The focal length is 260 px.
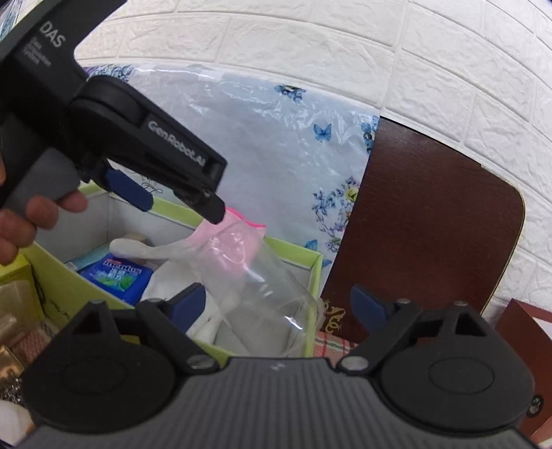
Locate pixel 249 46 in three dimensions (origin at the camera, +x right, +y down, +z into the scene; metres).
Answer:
(-0.032, -0.211, 0.258)

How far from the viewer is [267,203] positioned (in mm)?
273

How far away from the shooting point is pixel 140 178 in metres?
0.307

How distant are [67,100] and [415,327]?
167mm

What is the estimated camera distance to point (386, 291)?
0.265 meters

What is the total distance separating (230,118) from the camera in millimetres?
261

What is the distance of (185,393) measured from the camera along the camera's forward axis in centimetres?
4.4

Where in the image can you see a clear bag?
[255,276]

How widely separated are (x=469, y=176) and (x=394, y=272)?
132mm

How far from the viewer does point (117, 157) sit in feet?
0.397

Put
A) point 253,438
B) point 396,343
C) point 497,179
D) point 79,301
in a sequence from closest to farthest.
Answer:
1. point 253,438
2. point 396,343
3. point 79,301
4. point 497,179

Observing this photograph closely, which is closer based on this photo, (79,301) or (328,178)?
(79,301)

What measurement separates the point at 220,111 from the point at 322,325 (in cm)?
26.6

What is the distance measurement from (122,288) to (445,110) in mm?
356

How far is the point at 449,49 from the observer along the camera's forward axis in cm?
20.1

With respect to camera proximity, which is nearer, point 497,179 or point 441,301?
point 497,179

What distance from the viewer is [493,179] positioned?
8.24 inches

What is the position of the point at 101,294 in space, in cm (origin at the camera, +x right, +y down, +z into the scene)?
(-10.5, 4.2, 12.9)
